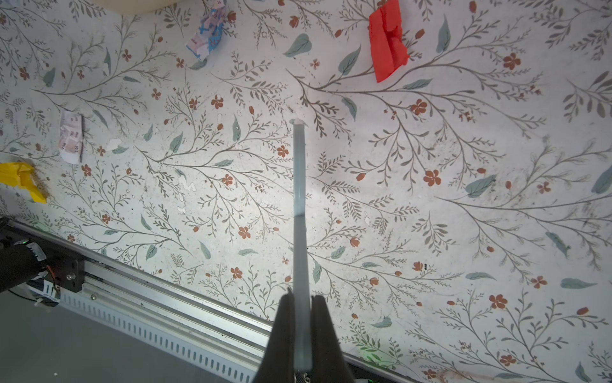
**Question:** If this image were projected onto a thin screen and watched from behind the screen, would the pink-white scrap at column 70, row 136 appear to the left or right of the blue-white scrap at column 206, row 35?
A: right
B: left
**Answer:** A

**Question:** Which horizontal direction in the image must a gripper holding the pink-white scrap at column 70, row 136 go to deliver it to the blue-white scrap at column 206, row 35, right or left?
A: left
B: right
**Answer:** B

